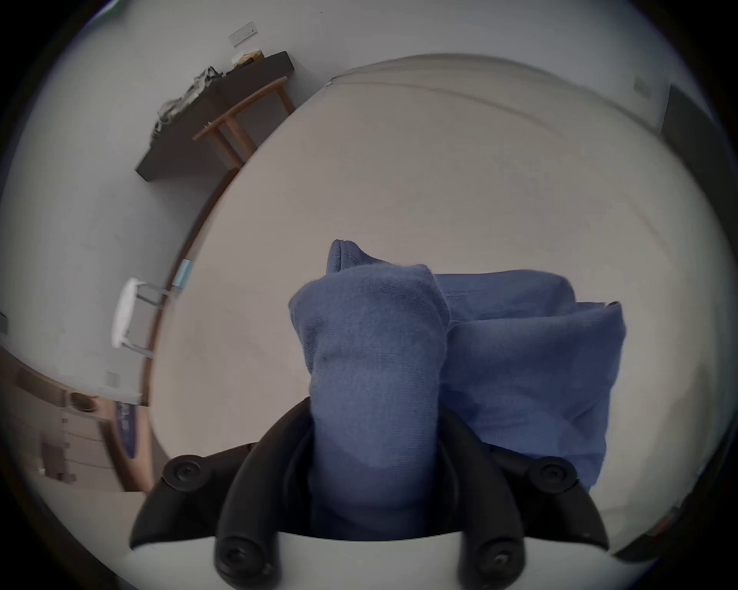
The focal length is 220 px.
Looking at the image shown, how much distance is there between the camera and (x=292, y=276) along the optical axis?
8.50 inches

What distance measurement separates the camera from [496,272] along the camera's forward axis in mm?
161

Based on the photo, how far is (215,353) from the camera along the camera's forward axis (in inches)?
8.14

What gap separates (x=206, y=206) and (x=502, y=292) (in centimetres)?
188.9

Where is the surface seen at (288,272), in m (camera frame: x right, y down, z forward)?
(-0.085, -0.024, 0.220)

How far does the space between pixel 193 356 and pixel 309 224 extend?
0.228m

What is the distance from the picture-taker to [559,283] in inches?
5.34

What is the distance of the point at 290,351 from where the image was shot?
0.183m

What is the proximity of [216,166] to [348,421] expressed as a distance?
6.615ft

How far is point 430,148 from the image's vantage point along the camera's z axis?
0.246 m

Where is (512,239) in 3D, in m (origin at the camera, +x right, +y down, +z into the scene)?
(0.130, -0.051, 0.168)

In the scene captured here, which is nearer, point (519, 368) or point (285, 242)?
point (519, 368)

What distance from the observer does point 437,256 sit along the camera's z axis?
0.596ft

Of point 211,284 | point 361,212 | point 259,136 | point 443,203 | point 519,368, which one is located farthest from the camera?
point 259,136

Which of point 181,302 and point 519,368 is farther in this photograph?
point 181,302

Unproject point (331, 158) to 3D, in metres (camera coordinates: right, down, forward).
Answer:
(-0.059, -0.213, 0.291)

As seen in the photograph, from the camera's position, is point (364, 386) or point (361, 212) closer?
point (364, 386)

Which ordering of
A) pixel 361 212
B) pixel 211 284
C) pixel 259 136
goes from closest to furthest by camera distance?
pixel 361 212 → pixel 211 284 → pixel 259 136

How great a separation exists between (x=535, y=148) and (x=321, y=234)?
326 millimetres

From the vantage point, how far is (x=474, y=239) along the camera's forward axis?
7.03 inches

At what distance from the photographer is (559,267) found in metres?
0.146

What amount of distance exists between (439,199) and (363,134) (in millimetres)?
211

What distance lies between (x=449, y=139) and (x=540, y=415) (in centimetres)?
33.5
